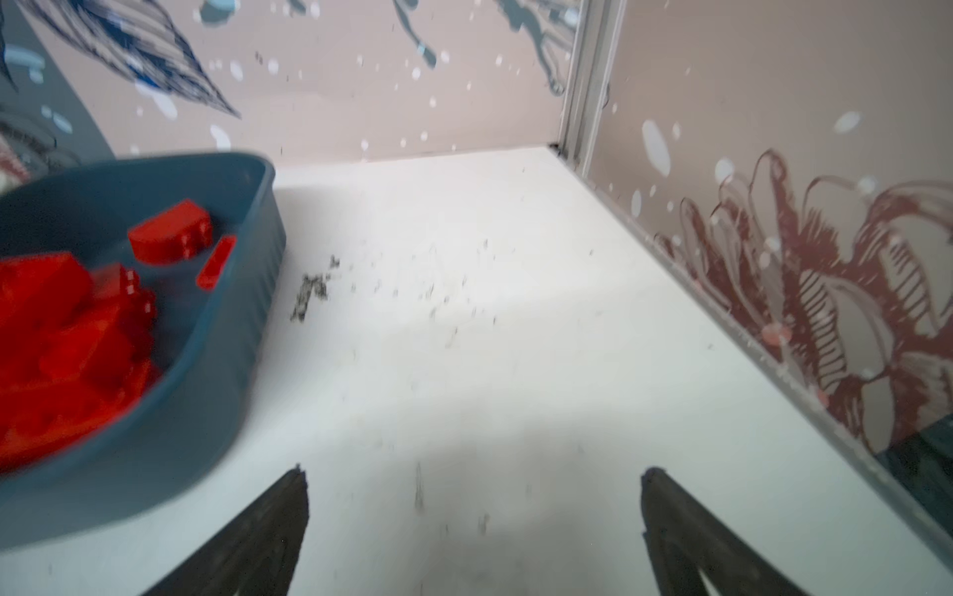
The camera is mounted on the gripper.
Lining my fingers up with the teal tub at (206, 412) takes a sideways move of 12cm left.
Relative to the camera, the teal tub at (206, 412) sits at a depth of 15cm.
